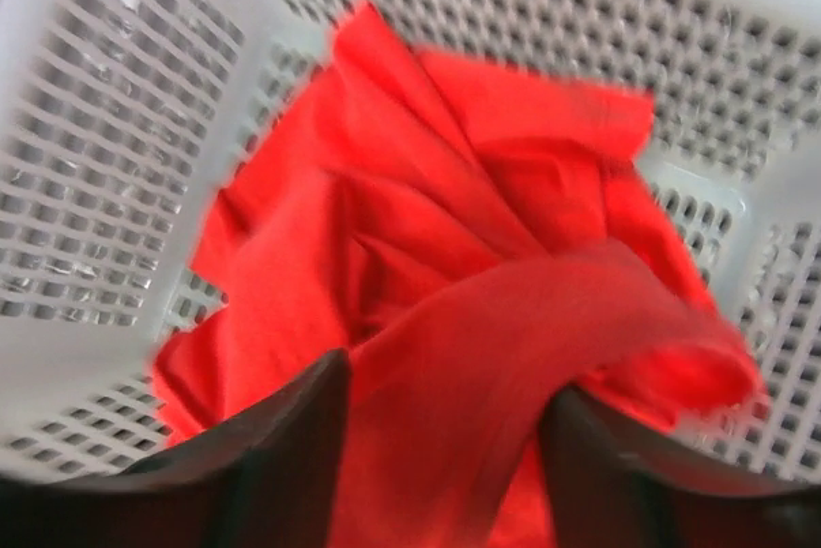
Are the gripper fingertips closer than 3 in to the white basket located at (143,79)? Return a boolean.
False
